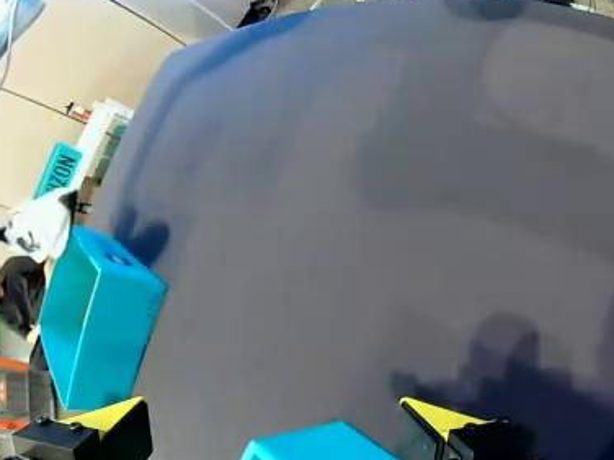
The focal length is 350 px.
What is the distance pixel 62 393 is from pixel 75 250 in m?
0.394

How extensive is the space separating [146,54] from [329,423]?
2.417 meters

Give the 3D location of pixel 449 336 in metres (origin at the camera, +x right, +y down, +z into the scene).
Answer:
(0.144, 0.101, 0.310)

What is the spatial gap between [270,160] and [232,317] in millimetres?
251

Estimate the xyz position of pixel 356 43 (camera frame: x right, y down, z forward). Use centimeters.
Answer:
(8.9, -31.8, 52.1)

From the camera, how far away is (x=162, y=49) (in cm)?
200.8

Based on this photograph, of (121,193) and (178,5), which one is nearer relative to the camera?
(121,193)

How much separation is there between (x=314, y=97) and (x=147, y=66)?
2.047m

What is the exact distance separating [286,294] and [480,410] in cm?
27.5

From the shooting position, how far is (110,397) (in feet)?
1.773

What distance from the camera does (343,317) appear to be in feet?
1.263

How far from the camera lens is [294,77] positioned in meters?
0.580

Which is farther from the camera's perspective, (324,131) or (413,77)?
(324,131)

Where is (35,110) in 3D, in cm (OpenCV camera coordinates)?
(-171.4, -85.9, 163.1)

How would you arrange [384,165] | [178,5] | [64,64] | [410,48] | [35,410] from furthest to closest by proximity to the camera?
[35,410], [178,5], [64,64], [410,48], [384,165]

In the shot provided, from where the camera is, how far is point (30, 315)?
1.533 m

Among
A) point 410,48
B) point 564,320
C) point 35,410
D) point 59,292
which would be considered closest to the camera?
point 564,320

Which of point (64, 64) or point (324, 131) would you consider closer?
point (324, 131)

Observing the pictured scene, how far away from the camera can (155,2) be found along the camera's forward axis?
5.883 feet

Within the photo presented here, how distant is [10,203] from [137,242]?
6.513 feet

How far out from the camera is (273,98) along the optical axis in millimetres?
593

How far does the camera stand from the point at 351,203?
0.429 m

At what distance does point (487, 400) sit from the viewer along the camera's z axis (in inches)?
10.46
